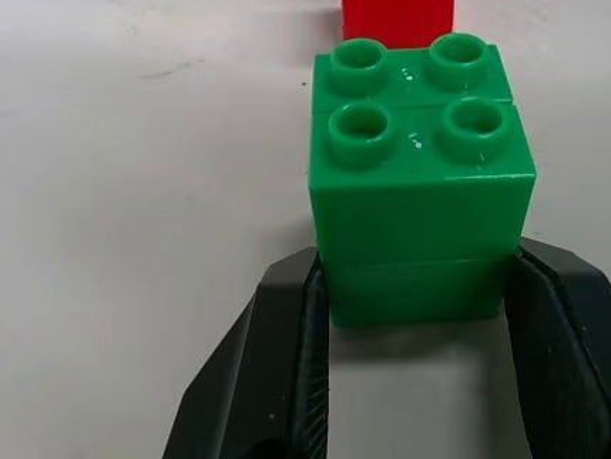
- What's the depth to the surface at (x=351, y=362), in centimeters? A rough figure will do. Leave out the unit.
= 9
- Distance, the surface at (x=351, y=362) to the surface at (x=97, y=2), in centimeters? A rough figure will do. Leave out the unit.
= 16
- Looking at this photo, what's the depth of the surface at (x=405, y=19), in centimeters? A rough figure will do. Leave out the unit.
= 15
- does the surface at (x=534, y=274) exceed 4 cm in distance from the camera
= yes
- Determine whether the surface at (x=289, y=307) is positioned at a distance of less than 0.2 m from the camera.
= yes
